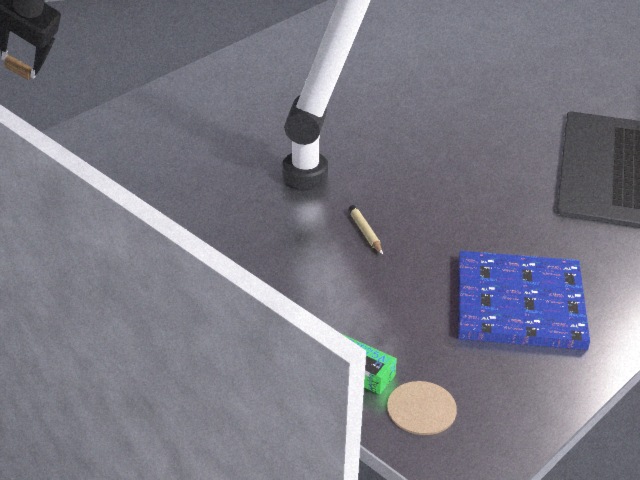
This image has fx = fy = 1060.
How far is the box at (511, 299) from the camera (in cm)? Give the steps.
Real span: about 19.9 cm
Opposite edges: (459, 295), (584, 305)
Span in pixels = sqrt((584 - 459)^2 + (305 - 295)^2) = 125 px
Distance from the camera = focal length * real span / span in pixels = 1060 * 19.9 / 125 = 168.8 cm
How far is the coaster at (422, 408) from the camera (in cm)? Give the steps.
Real span: about 10.0 cm
Opposite edges: (387, 408), (456, 408)
Span in pixels = 456 - 387 = 69 px
Distance from the camera = focal length * real span / span in pixels = 1060 * 10.0 / 69 = 153.6 cm
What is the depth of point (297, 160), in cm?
192.3
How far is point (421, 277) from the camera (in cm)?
175.6
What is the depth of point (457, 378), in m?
1.579
